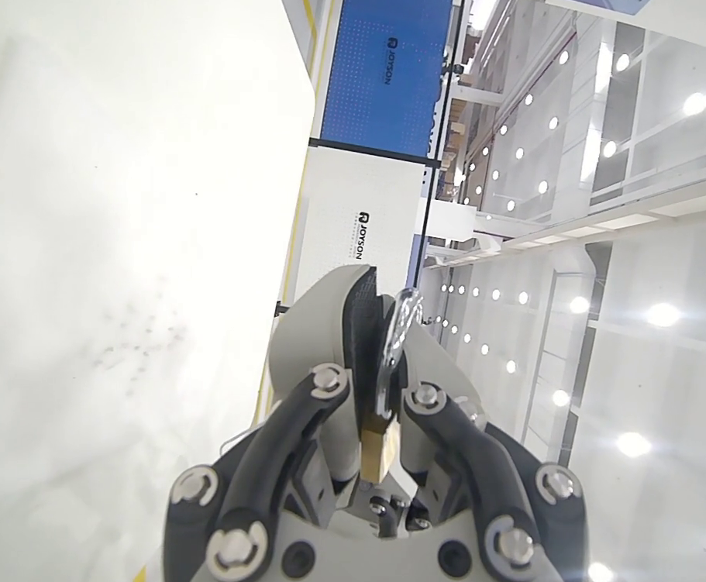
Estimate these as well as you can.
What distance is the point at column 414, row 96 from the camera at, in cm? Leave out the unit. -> 295.7
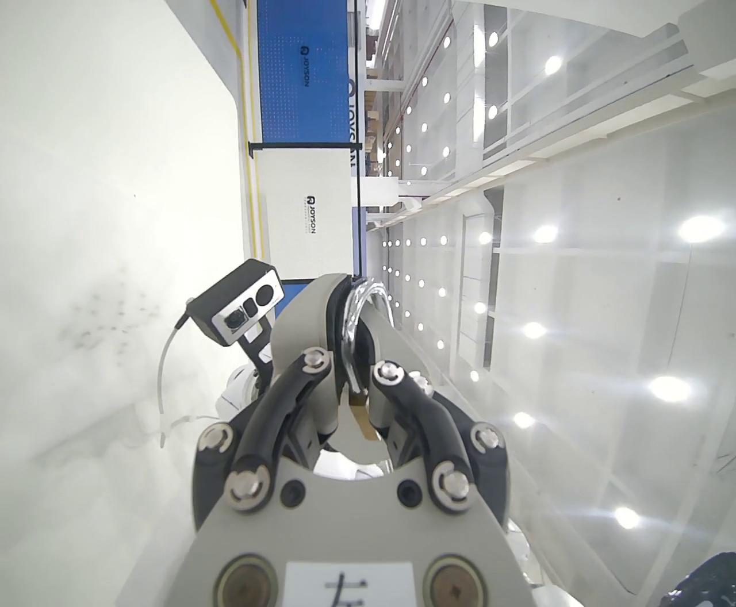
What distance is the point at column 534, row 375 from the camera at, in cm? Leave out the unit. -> 406.7
